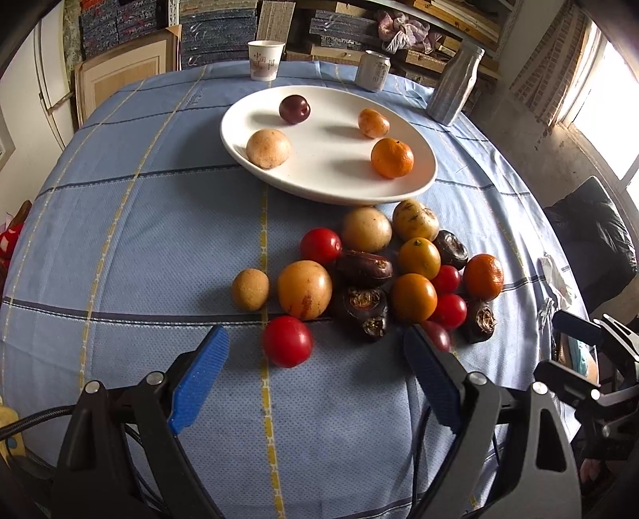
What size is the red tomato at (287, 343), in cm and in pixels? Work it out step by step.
Actual size: about 3.2 cm
Endpoints: (275, 318), (298, 364)
Apparent size = sqrt((298 - 275)^2 + (364 - 318)^2) = 51 px
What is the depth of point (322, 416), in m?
0.141
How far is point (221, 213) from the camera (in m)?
0.206
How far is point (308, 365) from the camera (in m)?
0.158
